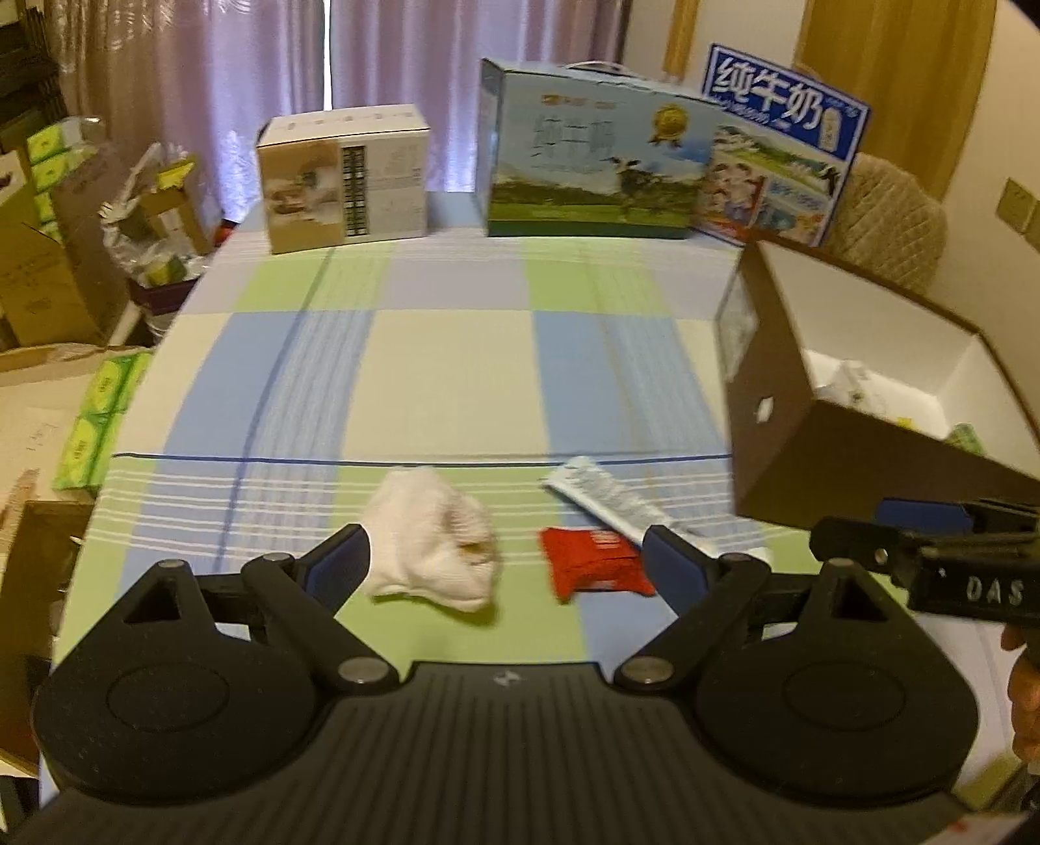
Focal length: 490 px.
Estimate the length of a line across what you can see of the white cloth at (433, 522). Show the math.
Real span: about 6.3 cm
Edge pixels: (421, 597), (441, 478)
Span in the image = sqrt((441 - 421)^2 + (597 - 478)^2) = 121 px
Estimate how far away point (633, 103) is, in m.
0.440
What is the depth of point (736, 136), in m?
0.511
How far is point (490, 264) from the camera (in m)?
0.497
